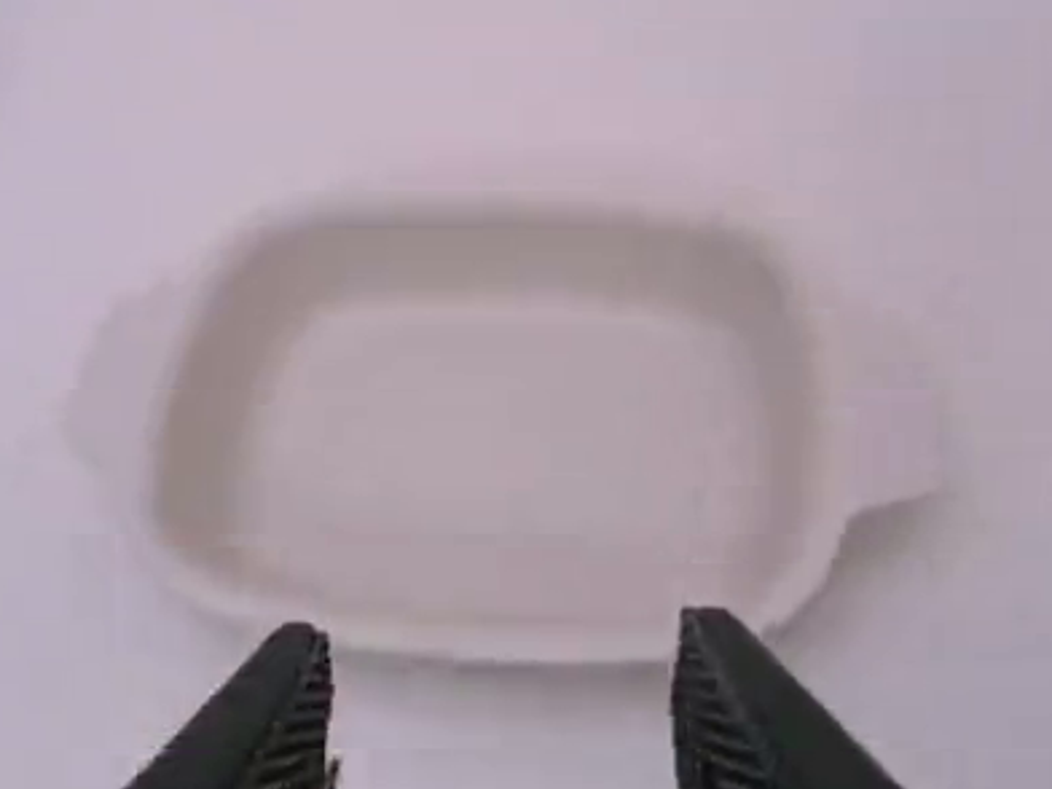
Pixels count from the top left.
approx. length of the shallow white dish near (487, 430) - 22 cm.
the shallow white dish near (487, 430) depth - 33 cm.
